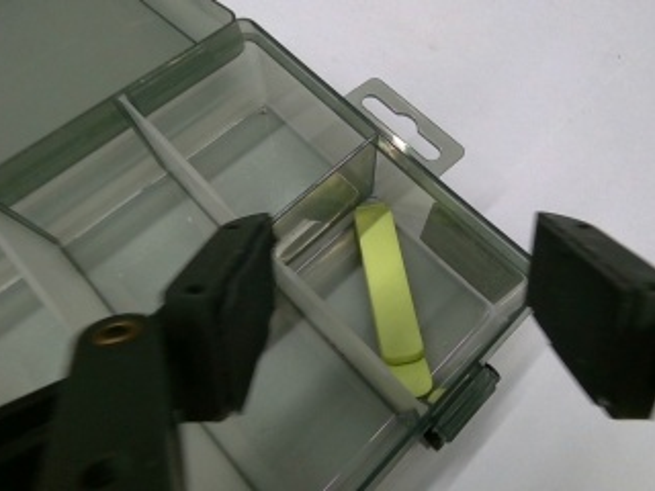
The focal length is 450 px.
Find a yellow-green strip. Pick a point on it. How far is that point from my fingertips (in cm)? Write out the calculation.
Where the fingertips would meet: pixel (410, 275), depth ≈ 11.4 cm
Yellow-green strip: pixel (389, 293), depth ≈ 14.5 cm
Ahead = object depth − fingertip depth = 14.5 − 11.4 = 3.1 cm
Right of the fingertips ≈ -0.4 cm
Down from the fingertips ≈ 0.8 cm
Straight-line distance = √(ahead² + right² + down²) = √(3.1² + (-0.4)² + 0.8²) = 3.2 cm
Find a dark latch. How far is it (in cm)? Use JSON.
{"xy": [461, 404], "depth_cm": 11.3}
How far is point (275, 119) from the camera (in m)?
0.181
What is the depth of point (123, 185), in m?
0.166
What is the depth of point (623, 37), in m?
0.208
